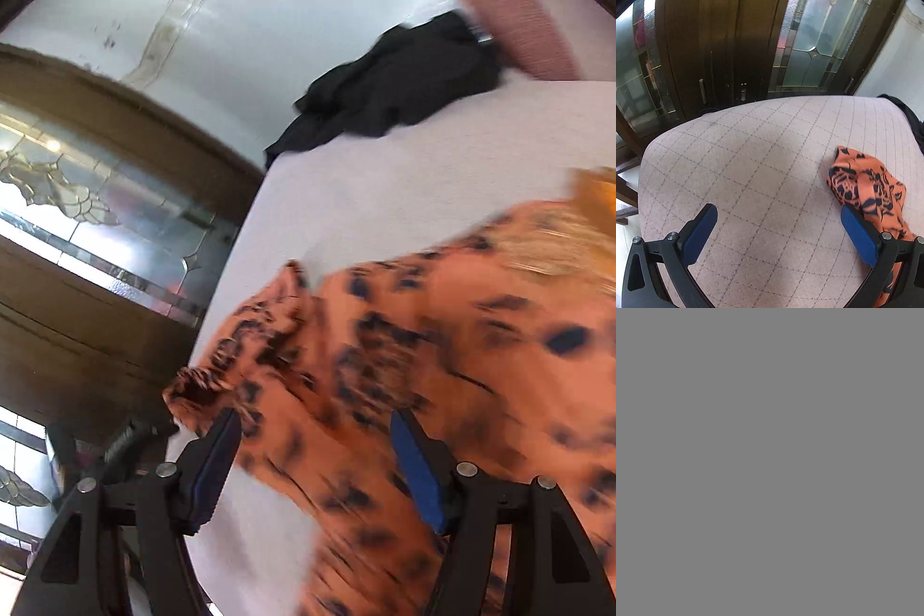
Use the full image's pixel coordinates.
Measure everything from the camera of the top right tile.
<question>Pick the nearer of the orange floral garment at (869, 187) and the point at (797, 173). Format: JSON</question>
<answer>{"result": "orange floral garment at (869, 187)"}</answer>
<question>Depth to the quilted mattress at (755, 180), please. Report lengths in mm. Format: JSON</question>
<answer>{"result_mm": 174}</answer>
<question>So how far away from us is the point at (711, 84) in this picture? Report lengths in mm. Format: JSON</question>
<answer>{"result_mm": 516}</answer>
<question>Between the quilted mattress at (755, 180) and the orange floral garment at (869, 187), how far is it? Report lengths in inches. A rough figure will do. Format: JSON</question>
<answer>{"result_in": 5}</answer>
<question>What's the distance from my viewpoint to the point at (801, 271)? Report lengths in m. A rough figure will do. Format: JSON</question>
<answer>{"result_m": 0.12}</answer>
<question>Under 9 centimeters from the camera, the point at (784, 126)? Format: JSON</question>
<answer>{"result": false}</answer>
